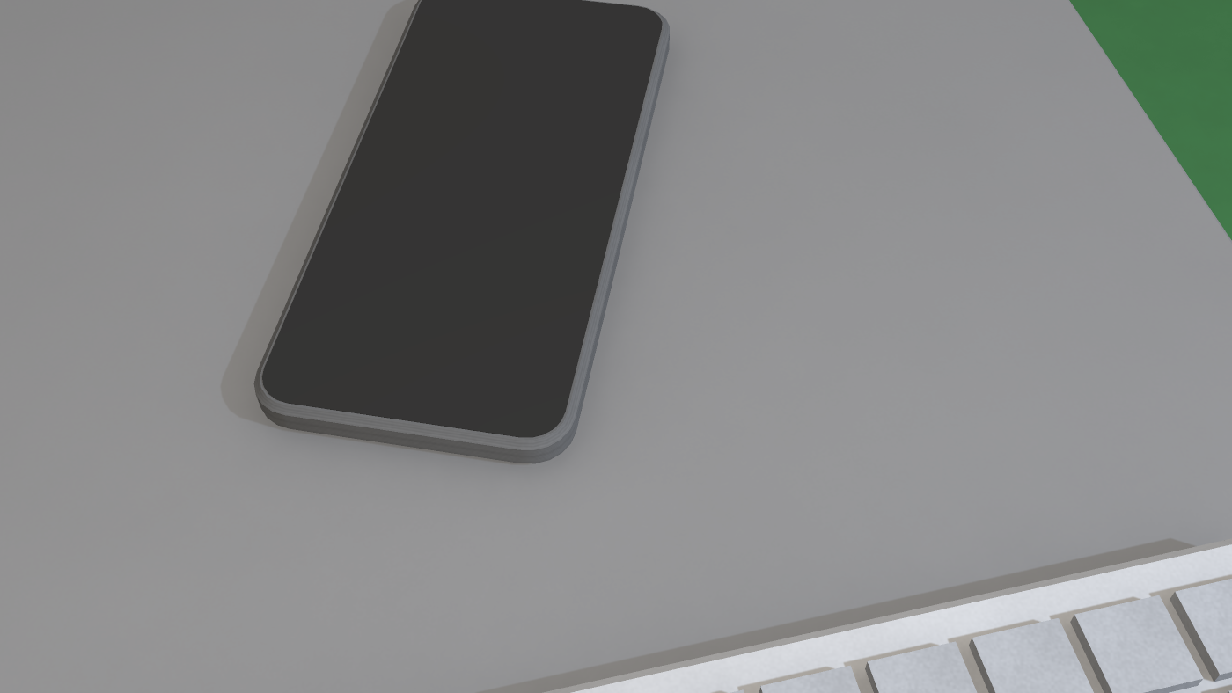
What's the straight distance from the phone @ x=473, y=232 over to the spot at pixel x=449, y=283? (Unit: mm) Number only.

16

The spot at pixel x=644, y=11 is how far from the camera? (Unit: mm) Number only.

349

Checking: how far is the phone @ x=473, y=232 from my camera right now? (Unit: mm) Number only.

302

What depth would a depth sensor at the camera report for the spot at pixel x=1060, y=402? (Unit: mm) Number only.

282

